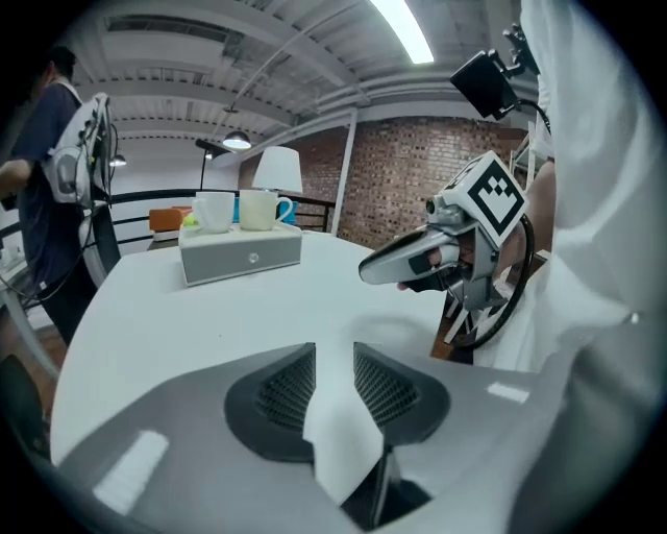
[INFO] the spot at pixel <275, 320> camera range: 19.0 centimetres
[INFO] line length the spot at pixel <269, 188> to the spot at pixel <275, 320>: 53.4 centimetres
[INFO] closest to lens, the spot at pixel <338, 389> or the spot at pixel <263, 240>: the spot at pixel <338, 389>
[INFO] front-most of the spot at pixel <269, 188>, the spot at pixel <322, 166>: the spot at pixel <269, 188>
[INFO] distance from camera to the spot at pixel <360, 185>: 224.3 centimetres
